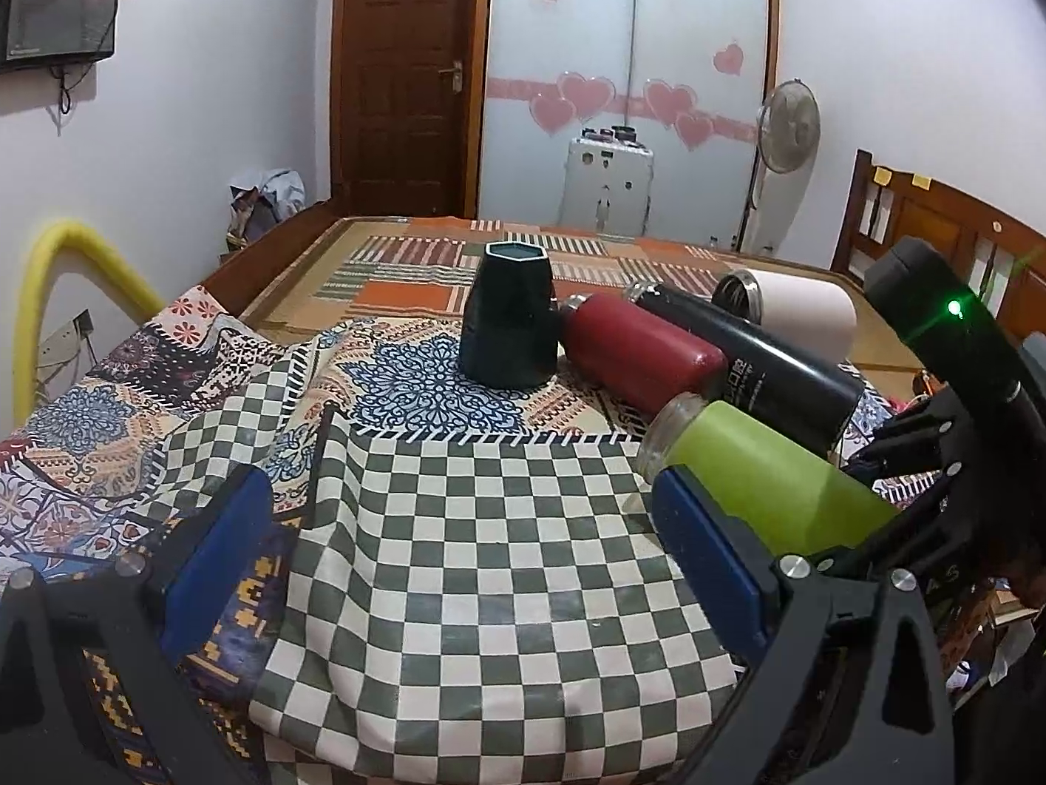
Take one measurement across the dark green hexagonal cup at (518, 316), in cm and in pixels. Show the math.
True span ≈ 6.9 cm
Edges: (463, 311), (562, 321)
Apparent span = √((562 − 463)² + (321 − 311)²) = 100 px
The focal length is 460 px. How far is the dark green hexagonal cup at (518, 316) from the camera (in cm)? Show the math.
Depth = focal length × true span / apparent span = 460 × 6.9 / 100 = 31.7 cm
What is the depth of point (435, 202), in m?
2.747
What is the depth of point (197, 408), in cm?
41.3
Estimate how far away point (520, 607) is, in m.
0.164
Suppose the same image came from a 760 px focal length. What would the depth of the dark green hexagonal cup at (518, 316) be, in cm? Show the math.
Depth = focal length × true span / apparent span = 760 × 6.9 / 100 = 52.4 cm
